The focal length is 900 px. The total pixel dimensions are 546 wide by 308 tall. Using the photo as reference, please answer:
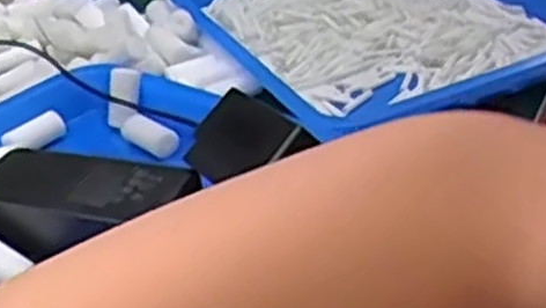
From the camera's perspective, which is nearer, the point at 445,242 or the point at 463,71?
the point at 445,242

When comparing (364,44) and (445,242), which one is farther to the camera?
(364,44)

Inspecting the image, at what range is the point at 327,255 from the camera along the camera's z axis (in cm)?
25.2

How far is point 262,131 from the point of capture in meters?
0.45

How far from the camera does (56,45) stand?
74.5 centimetres

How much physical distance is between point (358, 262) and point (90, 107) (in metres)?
0.44

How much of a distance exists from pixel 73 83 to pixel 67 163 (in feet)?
0.51

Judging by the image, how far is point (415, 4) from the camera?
2.405 ft

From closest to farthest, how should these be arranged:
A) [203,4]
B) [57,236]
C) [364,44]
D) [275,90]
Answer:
[57,236], [275,90], [364,44], [203,4]

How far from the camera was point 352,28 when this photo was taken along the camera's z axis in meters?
0.72

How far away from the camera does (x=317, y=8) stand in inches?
29.42

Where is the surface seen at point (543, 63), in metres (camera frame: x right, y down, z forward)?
(0.190, -0.064, 0.625)

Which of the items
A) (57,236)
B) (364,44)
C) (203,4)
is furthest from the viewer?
(203,4)

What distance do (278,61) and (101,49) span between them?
0.15 meters

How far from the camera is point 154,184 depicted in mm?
482

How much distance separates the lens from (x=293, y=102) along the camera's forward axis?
1.945 ft

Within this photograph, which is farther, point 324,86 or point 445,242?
point 324,86

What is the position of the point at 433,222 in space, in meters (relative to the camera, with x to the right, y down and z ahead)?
(0.044, 0.019, 0.243)

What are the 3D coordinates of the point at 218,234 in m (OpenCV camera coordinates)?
(-0.015, 0.022, 0.254)

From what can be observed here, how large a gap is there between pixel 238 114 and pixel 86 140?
22.0cm

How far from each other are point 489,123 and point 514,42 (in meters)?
0.42

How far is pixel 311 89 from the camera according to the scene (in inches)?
25.49

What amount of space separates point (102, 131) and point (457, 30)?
0.28 meters
